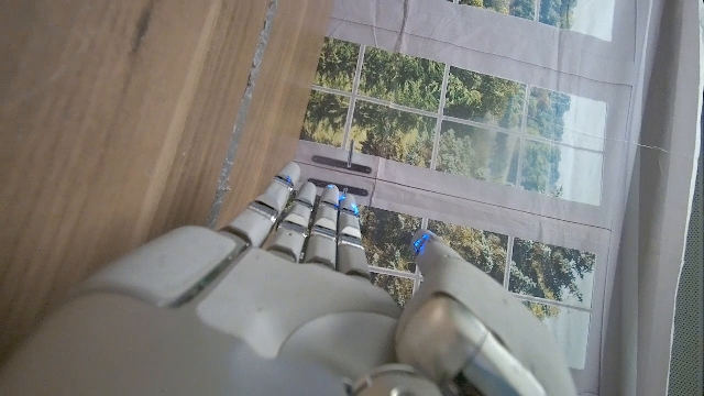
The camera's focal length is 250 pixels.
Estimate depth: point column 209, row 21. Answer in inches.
approximately 6.5 in
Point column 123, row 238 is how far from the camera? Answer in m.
approximately 0.136 m
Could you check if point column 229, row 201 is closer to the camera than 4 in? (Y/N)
N
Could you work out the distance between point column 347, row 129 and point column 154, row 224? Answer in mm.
approximately 415 mm
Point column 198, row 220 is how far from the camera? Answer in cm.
approximately 20.6 cm
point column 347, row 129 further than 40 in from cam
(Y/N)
N
